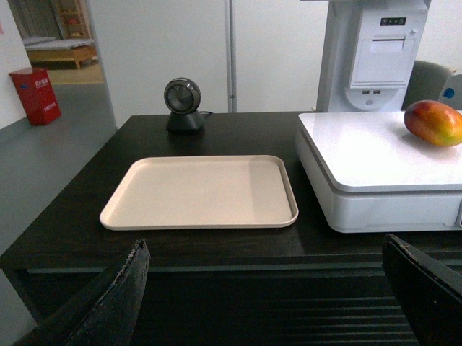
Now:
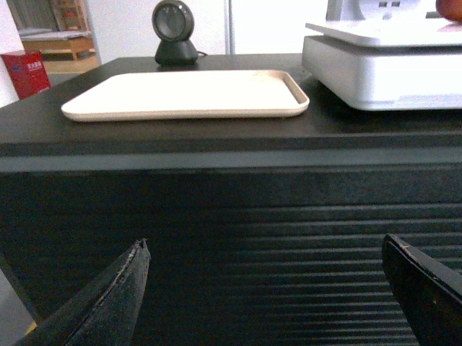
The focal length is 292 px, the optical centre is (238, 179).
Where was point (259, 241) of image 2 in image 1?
[257, 322]
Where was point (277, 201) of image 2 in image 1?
[272, 296]
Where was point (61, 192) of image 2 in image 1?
hidden
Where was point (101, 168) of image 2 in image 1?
hidden
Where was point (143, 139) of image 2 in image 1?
[168, 254]
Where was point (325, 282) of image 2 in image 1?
out of view
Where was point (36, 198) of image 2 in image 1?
hidden
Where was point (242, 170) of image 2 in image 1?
[244, 276]
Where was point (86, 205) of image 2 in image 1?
hidden
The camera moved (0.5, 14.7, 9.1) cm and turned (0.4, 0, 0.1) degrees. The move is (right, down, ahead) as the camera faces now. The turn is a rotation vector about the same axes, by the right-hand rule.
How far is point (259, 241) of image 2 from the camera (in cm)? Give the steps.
In image 1: (257, 322)
Lens distortion: small
Corrected for the turn = (257, 322) rotated by (-0.4, 0, -0.1) degrees = (257, 325)
Shift in y = 325 - 241 = 84 px
Pixels from centre = 325 - 179 = 146 px
Depth = (focal length · move down - pixels from centre · move ahead) / shift = (292 · 14.7 - 146 · 9.1) / 84 = (4292.4 - 1328.6) / 84 = 2963.8 / 84 = 35.3 cm
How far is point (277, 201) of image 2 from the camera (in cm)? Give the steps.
In image 1: (272, 296)
Lens distortion: small
Corrected for the turn = (272, 296) rotated by (-0.4, 0, -0.1) degrees = (272, 298)
Shift in y = 298 - 201 = 97 px
Pixels from centre = 298 - 179 = 119 px
Depth = (focal length · move down - pixels from centre · move ahead) / shift = (292 · 14.7 - 119 · 9.1) / 97 = (4292.4 - 1082.9) / 97 = 3209.5 / 97 = 33.1 cm
